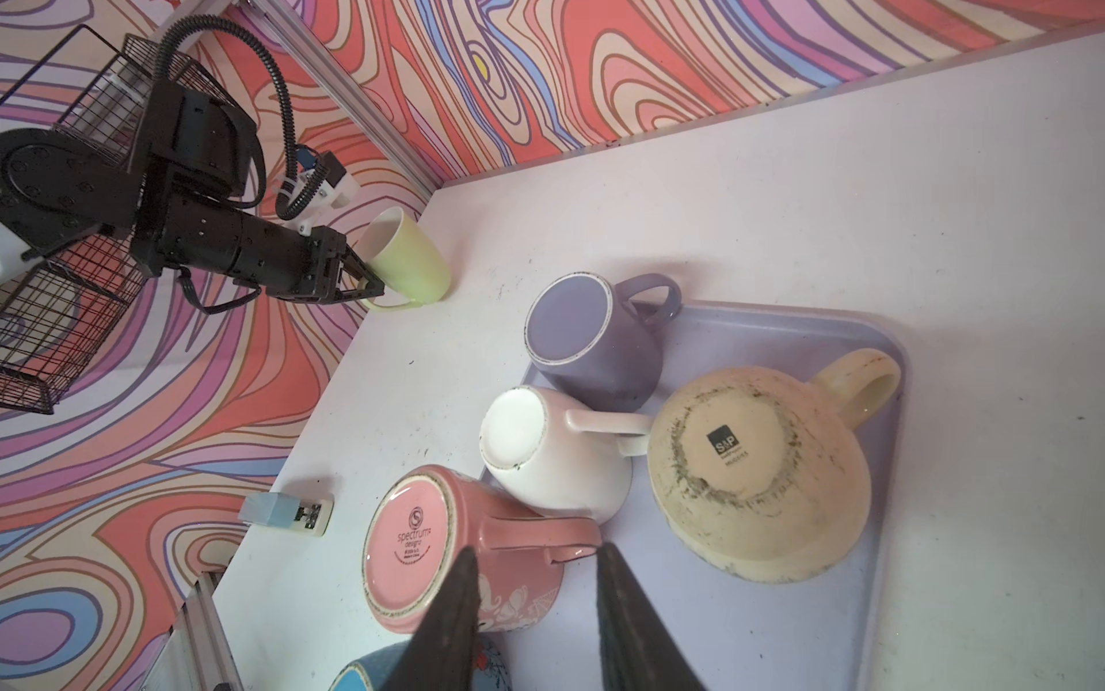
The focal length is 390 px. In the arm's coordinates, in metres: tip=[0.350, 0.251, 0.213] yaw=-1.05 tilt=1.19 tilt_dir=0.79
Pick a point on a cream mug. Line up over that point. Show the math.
Cream mug: pixel (759, 473)
Spot straight below the gripper: (707, 613)
Error right in the image ≈ 0.053 m
Error up in the image ≈ 0.042 m
Image right, in the arm's axes = (cos(yaw), sin(yaw)) = (cos(-1.05), sin(-1.05)) = (0.498, -0.867)
Image up, in the arm's axes = (-sin(yaw), cos(yaw)) = (0.867, 0.498)
Move = error right × image right + error up × image up = 0.053 × (0.498, -0.867) + 0.042 × (0.867, 0.498) = (0.063, -0.025) m
Target = tip + move = (0.350, 0.251) + (0.063, -0.025) = (0.413, 0.226) m
Distance to move = √(0.063² + (-0.025)²) = 0.068 m
Lined up before the move (within 0.02 m)? 0.068 ≥ 0.02, so no
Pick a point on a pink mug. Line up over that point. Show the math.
Pink mug: pixel (413, 557)
Spot straight below the gripper: (707, 613)
Error right in the image ≈ -0.134 m
Error up in the image ≈ 0.026 m
Image right, in the arm's axes = (cos(yaw), sin(yaw)) = (cos(-1.05), sin(-1.05)) = (0.498, -0.867)
Image up, in the arm's axes = (-sin(yaw), cos(yaw)) = (0.867, 0.498)
Move = error right × image right + error up × image up = -0.134 × (0.498, -0.867) + 0.026 × (0.867, 0.498) = (-0.044, 0.129) m
Target = tip + move = (0.350, 0.251) + (-0.044, 0.129) = (0.306, 0.380) m
Distance to move = √((-0.044)² + 0.129²) = 0.136 m
Lined up before the move (within 0.02 m)? 0.136 ≥ 0.02, so no
